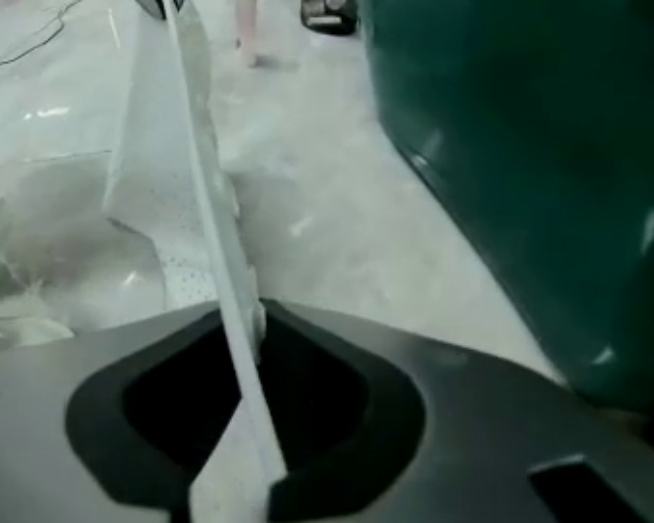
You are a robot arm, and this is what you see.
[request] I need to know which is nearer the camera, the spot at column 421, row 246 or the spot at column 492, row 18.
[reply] spot at column 492, row 18
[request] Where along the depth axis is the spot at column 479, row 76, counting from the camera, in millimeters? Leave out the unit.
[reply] 293
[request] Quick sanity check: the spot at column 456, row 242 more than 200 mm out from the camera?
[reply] Yes.
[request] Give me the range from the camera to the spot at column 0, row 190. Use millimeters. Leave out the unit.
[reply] 312
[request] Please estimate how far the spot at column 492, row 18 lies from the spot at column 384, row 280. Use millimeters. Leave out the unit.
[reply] 355
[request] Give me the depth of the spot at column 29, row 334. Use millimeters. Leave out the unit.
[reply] 280
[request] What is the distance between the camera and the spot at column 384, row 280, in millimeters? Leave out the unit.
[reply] 439
